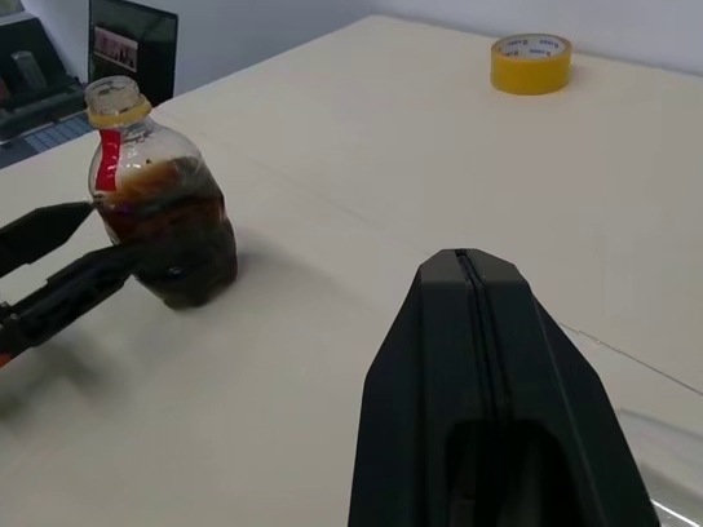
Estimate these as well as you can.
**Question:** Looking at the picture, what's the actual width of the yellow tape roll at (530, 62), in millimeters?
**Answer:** 82 millimeters

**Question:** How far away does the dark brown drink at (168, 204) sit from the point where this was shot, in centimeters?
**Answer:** 30.0 centimeters

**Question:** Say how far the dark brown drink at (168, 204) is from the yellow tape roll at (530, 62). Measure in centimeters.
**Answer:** 38.5 centimeters

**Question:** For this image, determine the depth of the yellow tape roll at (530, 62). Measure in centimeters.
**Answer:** 52.9 centimeters

